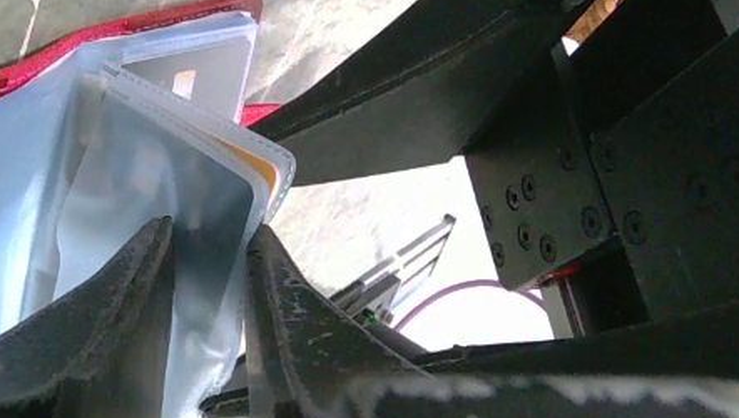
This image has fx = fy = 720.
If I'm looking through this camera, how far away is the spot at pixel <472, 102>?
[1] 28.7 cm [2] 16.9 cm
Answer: [2]
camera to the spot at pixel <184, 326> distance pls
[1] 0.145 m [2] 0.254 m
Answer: [1]
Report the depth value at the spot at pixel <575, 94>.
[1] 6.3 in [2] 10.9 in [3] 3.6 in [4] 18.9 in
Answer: [1]
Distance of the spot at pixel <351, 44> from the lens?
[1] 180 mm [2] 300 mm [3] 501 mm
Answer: [2]
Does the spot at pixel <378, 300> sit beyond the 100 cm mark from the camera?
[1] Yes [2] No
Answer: [2]
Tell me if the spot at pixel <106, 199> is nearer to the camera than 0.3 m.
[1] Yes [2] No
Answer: [1]
